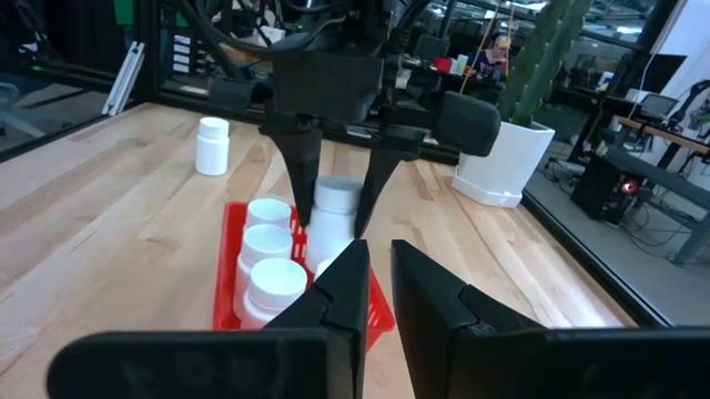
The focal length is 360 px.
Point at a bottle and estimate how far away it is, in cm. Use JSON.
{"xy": [213, 132], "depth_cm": 47.1}
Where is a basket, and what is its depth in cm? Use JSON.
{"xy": [381, 317], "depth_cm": 24.4}
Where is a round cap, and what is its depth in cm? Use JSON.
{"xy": [277, 277], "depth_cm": 22.9}
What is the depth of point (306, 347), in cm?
3.4
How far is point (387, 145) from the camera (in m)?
0.230
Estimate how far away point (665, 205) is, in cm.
303.3
